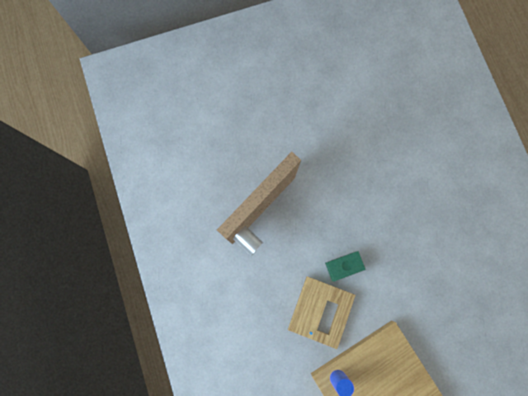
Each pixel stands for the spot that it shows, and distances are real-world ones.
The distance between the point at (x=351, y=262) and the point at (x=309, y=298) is 0.097 m.
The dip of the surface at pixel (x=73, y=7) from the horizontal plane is 90 degrees.
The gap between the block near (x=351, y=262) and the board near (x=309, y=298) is 0.008 m.
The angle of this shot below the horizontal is 80 degrees.
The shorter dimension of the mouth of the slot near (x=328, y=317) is 0.023 m.
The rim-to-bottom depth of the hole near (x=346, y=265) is 0.004 m.
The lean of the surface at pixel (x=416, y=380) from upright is 90 degrees.
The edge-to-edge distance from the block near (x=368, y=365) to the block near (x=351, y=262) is 0.100 m.
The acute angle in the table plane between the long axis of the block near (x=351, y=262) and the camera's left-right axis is 20 degrees.
